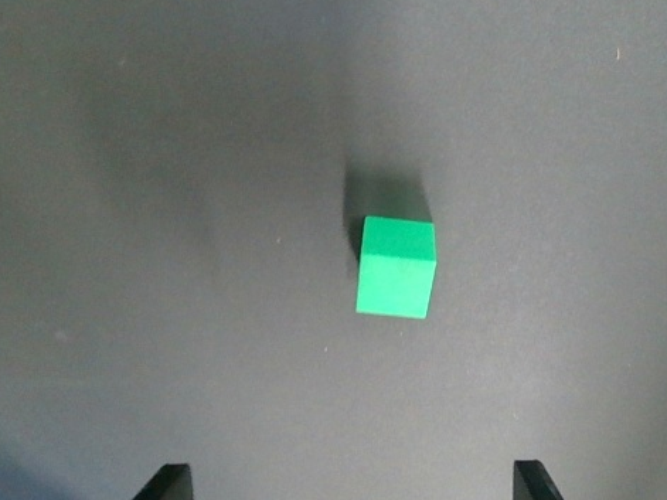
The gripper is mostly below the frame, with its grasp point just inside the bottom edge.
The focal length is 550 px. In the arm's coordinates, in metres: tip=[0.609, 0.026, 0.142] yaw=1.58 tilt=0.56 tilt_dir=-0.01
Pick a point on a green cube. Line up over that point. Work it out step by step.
Green cube: pixel (395, 248)
Where the gripper would land: (369, 273)
Offset right in the picture ≈ 0.013 m
Offset up in the picture ≈ 0.009 m
Picture right, in the arm's axes = (cos(yaw), sin(yaw)) = (cos(1.58), sin(1.58)) = (-0.009, 1.000)
Picture up, in the arm's axes = (-sin(yaw), cos(yaw)) = (-1.000, -0.009)
Move = offset right × picture right + offset up × picture up = 0.013 × (-0.009, 1.000) + 0.009 × (-1.000, -0.009) = (-0.009, 0.013) m
Goal = tip + move = (0.609, 0.026) + (-0.009, 0.013) = (0.600, 0.039) m
Length of the move = √((-0.009)² + 0.013²) = 0.016 m
Already lined up (within 0.02 m)? 0.016 < 0.02, so yes
